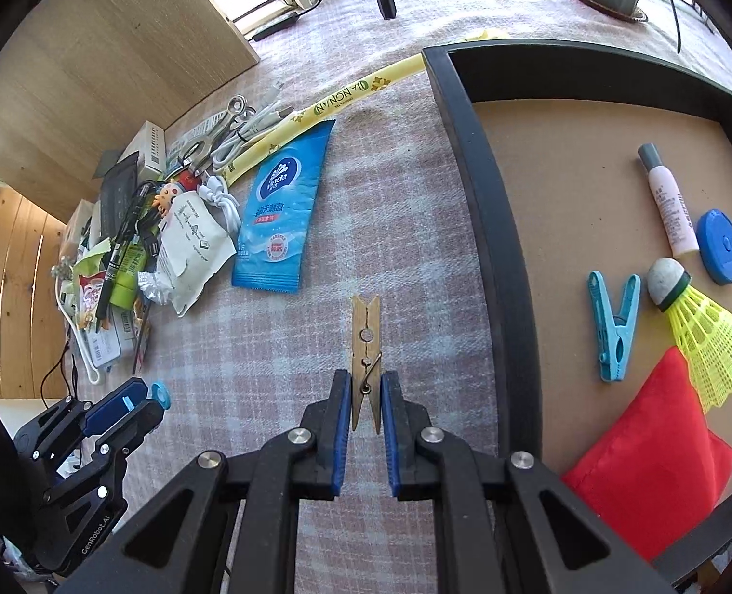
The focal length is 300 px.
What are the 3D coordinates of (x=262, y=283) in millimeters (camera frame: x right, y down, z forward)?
(-64, -9, 178)

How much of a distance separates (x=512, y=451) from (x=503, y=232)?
0.259 ft

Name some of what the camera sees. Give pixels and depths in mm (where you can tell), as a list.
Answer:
- blue disc (719, 246)
- pink tube (671, 202)
- yellow shuttlecock (702, 328)
- wooden clothespin (366, 337): 124 mm
- blue peg (613, 337): 103 mm
- black tray (490, 212): 100 mm

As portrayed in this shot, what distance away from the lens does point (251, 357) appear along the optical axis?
18.3 cm

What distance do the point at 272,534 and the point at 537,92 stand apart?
0.242 meters

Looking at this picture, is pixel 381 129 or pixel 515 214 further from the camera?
pixel 381 129

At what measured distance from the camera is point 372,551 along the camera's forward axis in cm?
13.7

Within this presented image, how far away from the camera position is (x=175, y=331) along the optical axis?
21.5 centimetres

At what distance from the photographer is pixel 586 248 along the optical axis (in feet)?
0.408

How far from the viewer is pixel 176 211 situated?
20.4cm

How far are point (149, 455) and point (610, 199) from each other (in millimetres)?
440

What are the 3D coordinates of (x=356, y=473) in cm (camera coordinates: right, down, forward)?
(-0.5, 10.2, 15.0)

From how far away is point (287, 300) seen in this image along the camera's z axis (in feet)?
0.588

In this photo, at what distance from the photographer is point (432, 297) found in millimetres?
151

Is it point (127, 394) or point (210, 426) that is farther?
point (210, 426)

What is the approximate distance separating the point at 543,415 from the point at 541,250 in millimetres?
84

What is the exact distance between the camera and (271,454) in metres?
0.066

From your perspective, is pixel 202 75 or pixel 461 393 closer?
pixel 461 393
